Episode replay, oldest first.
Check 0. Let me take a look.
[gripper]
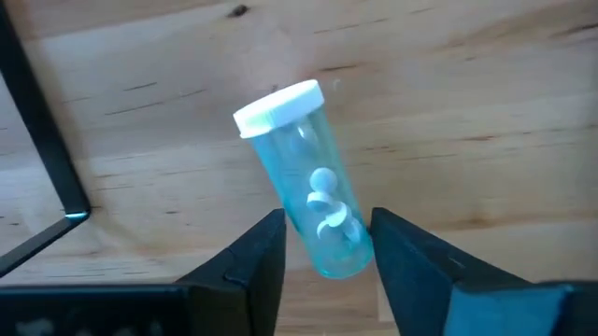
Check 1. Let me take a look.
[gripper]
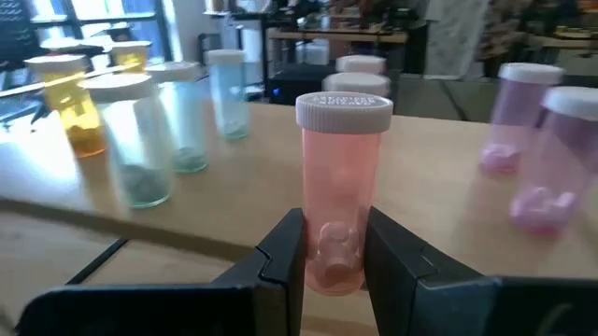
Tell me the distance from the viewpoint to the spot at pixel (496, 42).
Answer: 4402mm
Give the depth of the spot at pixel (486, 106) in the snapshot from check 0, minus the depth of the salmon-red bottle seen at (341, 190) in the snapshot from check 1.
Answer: 21mm
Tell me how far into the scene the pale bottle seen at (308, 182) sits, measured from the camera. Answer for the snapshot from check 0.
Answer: 93mm
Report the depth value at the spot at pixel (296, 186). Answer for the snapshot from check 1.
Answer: 174mm
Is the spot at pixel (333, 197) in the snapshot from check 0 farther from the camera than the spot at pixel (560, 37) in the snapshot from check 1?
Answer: Nope
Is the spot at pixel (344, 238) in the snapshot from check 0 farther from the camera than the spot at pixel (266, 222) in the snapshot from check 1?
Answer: Nope
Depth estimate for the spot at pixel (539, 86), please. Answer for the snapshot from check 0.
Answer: 101mm
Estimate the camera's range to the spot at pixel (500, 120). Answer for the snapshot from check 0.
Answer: 106mm
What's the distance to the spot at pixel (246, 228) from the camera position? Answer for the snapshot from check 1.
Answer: 141mm
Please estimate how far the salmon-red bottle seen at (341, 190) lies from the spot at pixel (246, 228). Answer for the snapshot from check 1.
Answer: 71mm
